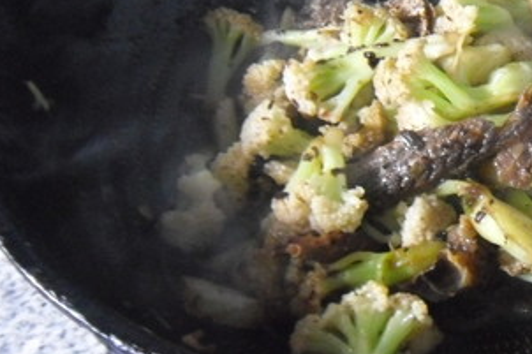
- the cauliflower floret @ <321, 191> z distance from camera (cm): 49
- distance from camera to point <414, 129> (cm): 50
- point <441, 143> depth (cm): 49
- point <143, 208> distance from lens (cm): 51
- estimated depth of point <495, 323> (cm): 49
